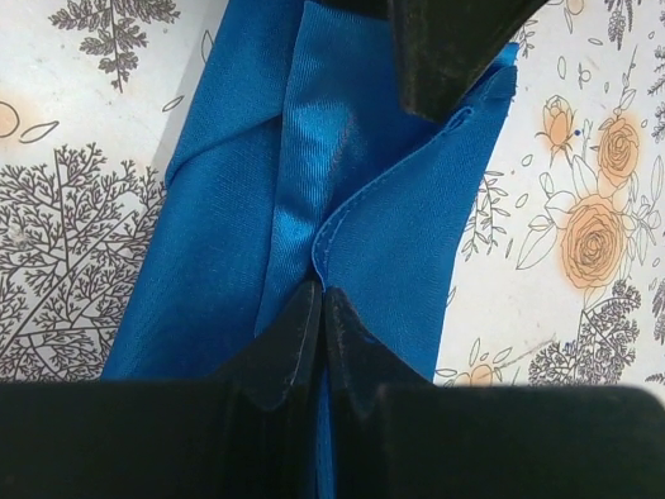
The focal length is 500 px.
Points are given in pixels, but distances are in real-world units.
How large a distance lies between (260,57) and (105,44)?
39mm

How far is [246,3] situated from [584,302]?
0.180 m

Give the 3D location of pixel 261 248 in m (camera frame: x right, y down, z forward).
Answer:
(-0.020, 0.000, 0.138)

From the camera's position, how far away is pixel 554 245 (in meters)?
0.202

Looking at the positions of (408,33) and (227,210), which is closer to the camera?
(408,33)

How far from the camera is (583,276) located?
0.697 feet

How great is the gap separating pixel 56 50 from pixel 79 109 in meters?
0.015

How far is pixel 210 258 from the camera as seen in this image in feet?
0.434

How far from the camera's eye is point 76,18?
11.9 cm

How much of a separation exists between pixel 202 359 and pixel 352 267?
0.162 ft

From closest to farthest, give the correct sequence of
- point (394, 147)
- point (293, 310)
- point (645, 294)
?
point (293, 310)
point (394, 147)
point (645, 294)

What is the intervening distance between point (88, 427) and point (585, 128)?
216 millimetres

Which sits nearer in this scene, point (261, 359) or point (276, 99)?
point (261, 359)

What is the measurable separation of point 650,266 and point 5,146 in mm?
257

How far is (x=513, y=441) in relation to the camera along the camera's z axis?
0.031m

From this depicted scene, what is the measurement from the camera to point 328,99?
132 millimetres

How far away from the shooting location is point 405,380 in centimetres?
8.0

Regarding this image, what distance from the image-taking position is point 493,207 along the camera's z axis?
0.608 ft

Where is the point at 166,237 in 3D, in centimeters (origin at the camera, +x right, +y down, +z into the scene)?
(-4.3, -0.3, 12.9)

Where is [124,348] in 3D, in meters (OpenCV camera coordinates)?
(-0.055, 0.026, 0.130)

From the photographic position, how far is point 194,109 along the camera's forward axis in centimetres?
13.0

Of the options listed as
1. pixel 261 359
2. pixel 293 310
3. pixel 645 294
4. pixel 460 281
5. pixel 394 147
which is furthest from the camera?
pixel 645 294
